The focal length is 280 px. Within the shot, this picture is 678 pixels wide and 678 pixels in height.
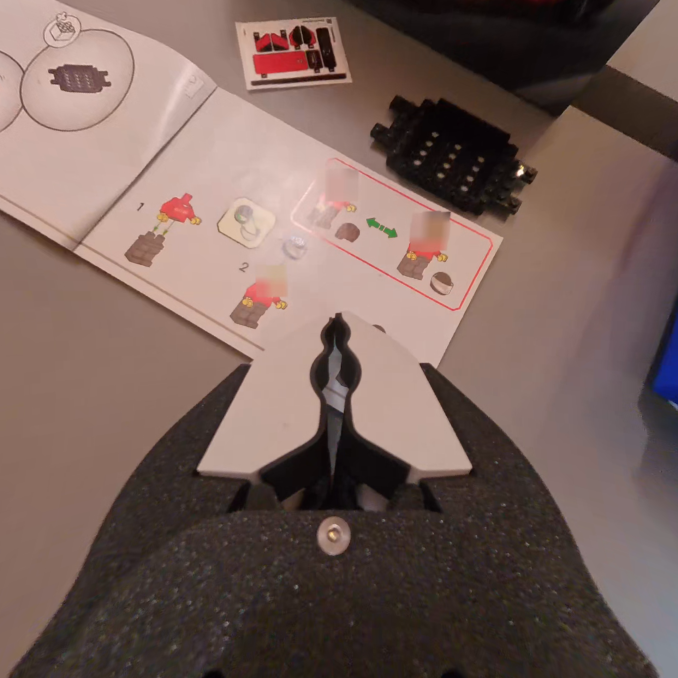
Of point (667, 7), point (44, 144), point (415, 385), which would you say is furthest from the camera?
point (667, 7)

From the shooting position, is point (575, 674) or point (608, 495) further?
point (608, 495)

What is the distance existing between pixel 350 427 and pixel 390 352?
0.118 feet

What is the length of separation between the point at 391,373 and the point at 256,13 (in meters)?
0.255

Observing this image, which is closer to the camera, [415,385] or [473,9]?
[415,385]

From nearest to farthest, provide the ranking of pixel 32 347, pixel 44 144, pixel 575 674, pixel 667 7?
1. pixel 575 674
2. pixel 32 347
3. pixel 44 144
4. pixel 667 7

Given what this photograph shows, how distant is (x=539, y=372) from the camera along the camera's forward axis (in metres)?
0.151

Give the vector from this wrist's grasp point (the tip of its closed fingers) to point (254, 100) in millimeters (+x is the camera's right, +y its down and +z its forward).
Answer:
(-51, -136, 30)

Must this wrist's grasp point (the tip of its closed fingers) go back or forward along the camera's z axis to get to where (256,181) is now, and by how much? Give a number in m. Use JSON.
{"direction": "forward", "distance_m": 0.019}

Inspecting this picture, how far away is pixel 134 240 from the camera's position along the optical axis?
0.151 metres

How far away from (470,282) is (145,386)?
0.580 ft

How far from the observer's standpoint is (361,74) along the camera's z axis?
0.182 m

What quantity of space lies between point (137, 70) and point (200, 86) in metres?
0.039

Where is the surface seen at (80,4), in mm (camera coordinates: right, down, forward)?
(-163, -211, 179)

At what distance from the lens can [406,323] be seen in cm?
15.2

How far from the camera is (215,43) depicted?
0.590 feet

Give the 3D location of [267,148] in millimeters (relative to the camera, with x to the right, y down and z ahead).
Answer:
(-42, -112, 168)

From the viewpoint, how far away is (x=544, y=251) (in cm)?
16.5

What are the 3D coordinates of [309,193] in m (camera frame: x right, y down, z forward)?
(-0.017, -0.084, 0.163)

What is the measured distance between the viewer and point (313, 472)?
7.6 cm

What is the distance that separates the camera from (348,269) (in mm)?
156

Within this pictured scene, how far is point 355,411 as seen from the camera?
0.257 feet

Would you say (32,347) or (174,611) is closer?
(174,611)

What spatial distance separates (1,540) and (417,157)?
0.905ft

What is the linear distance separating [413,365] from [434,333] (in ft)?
0.212

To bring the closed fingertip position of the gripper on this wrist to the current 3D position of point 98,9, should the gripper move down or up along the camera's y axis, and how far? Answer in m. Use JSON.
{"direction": "up", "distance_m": 0.198}

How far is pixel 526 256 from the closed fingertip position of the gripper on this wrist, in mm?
118
